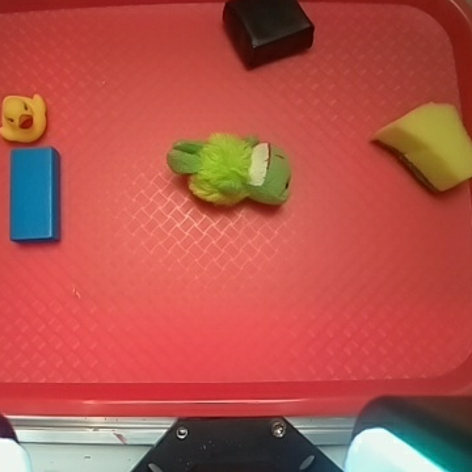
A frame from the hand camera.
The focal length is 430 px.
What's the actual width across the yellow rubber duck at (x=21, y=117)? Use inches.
1.2
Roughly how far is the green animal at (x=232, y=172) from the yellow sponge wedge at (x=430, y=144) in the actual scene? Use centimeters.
12.3
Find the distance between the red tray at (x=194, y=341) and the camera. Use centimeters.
28.4
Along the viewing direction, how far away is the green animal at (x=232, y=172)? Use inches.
10.1
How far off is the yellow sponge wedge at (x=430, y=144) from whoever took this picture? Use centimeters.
25.5
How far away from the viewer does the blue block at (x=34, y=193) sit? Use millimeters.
285
